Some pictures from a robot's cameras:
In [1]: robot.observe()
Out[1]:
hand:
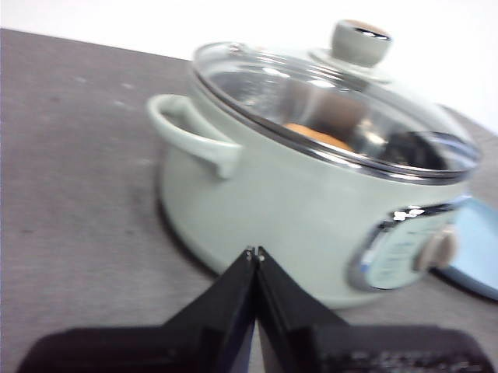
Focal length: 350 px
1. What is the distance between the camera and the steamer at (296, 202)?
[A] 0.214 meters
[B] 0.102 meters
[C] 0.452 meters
A
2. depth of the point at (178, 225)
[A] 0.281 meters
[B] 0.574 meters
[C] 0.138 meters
A
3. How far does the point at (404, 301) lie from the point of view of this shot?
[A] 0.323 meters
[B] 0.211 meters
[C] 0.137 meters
A
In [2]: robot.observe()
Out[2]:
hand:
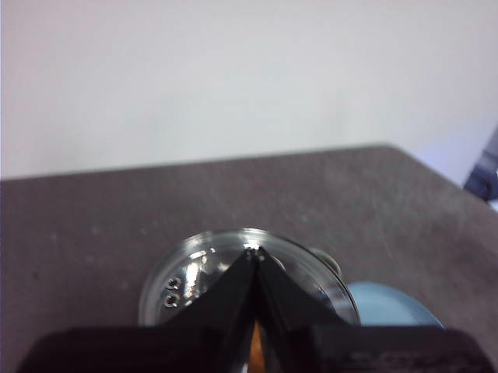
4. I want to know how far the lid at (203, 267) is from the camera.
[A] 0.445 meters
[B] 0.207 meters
A
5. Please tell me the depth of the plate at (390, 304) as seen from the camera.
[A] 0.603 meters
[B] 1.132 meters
A
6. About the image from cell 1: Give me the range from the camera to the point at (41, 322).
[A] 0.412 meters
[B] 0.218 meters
B
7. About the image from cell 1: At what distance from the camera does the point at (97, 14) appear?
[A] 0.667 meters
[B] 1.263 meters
A
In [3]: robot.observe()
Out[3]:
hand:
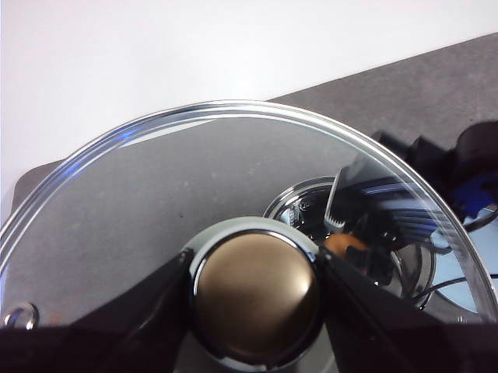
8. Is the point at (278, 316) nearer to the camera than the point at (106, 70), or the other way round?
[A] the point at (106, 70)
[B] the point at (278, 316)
B
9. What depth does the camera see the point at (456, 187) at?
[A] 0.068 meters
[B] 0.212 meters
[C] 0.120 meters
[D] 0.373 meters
D
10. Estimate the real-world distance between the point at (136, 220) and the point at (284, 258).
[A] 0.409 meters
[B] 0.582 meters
B
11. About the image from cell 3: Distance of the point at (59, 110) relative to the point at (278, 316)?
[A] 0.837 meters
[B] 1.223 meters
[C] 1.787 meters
A
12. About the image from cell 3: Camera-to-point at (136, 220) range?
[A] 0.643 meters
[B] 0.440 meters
A
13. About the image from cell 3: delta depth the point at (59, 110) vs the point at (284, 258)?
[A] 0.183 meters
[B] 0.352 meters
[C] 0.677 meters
C
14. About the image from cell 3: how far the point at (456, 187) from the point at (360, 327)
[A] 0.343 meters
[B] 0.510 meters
A
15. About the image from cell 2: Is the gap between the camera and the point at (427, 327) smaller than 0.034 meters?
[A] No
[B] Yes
A
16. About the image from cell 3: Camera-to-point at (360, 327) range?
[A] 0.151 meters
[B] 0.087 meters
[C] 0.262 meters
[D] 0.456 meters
B
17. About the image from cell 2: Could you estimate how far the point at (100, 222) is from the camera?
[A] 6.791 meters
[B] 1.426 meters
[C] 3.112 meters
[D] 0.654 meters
D
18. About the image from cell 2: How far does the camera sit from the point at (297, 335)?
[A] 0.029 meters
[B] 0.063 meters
B
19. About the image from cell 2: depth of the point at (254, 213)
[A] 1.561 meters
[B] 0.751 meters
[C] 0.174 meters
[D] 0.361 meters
B
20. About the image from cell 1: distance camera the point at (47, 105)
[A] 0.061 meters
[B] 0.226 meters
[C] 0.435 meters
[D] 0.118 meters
C
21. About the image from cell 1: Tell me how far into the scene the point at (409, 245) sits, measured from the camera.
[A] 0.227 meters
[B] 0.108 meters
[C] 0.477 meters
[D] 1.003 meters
A
